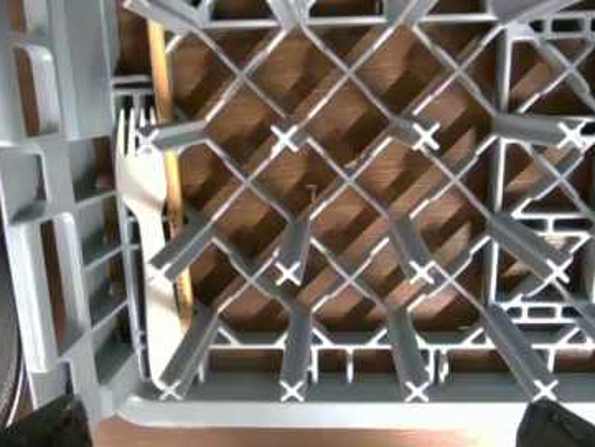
So how far away from us is the spot at (x=78, y=178) in this picture (inches)? Return JSON.

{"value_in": 10.2}

Report the point-to-point distance between the spot at (x=134, y=254) and the spot at (x=340, y=325). I need it in inches. Return JSON.

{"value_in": 5.0}

What distance separates the spot at (x=226, y=83) from the camera (inches)? Return JSON.

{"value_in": 11.3}

Camera-to-spot at (x=144, y=367) range (inches)? Return JSON.

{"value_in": 12.4}

Which is nearer to us in this shot, the spot at (x=190, y=23) or the spot at (x=340, y=325)? Return JSON.

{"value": "spot at (x=190, y=23)"}

Give me the depth of the spot at (x=134, y=254). I need it in inches. Return JSON.

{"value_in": 11.9}

In the actual world, the spot at (x=144, y=367) is how far from the spot at (x=226, y=83) (inches)? Return JSON.

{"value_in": 6.7}

